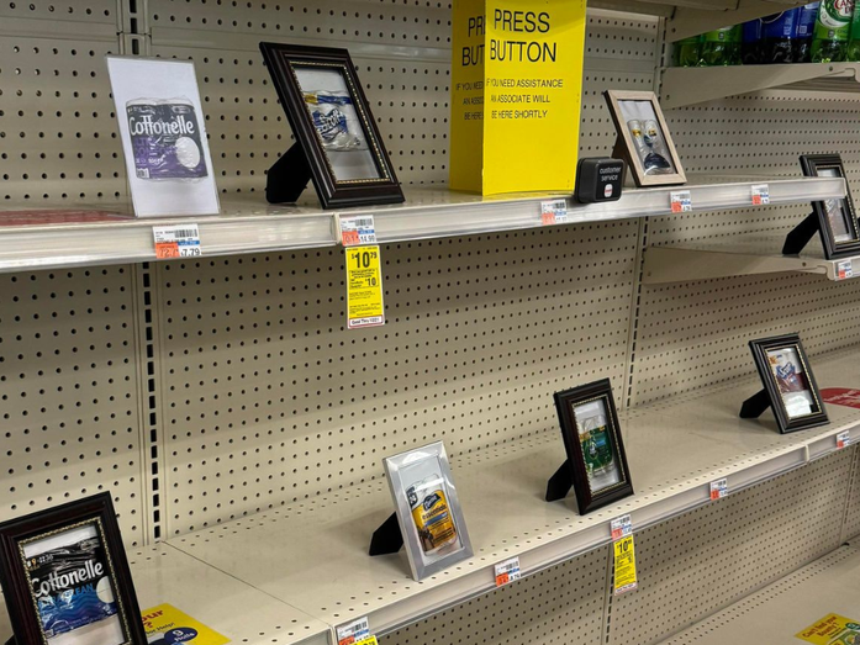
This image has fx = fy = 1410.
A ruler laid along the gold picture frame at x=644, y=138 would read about 0.5 ft.
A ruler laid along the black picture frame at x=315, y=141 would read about 0.7 ft.
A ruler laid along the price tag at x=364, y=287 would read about 0.3 ft.
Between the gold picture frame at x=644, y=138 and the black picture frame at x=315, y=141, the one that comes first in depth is the black picture frame.
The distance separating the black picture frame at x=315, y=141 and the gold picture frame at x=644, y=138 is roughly 2.3 ft.
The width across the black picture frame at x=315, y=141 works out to 0.5 ft.
